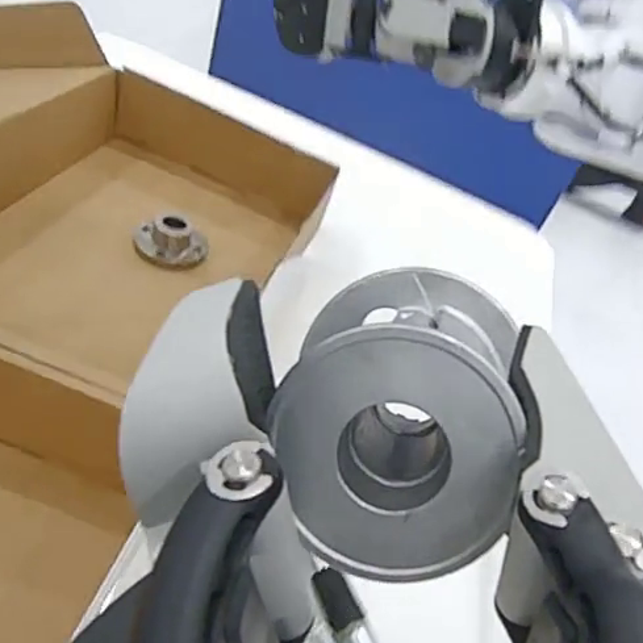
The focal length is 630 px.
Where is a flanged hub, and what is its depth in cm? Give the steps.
Location: (166, 246)
Edge pixels: (134, 242), (207, 242)
Span in pixels = 207 - 134 = 73 px
Physical span ≈ 5.4 cm
Depth = focal length · physical span / span in pixels = 630 · 5.4 / 73 = 46.6 cm
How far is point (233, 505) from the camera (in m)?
0.09
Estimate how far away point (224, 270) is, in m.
0.50
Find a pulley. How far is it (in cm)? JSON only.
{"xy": [396, 454], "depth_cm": 11.8}
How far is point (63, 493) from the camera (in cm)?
32.5
